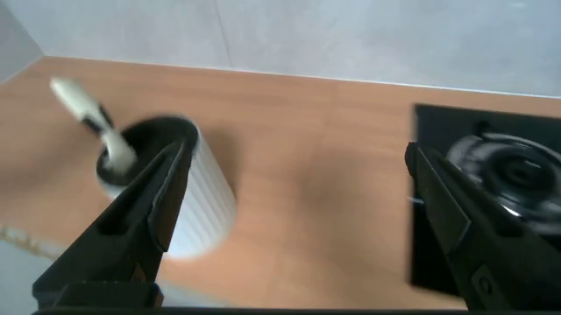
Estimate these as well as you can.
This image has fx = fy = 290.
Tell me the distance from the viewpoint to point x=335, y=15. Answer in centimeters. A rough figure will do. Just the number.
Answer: 60
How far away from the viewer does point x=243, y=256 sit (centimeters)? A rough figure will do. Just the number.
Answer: 49
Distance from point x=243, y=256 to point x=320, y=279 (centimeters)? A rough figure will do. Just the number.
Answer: 13
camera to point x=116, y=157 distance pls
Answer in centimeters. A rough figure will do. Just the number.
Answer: 37
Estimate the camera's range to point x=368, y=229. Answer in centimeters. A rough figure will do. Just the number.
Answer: 48
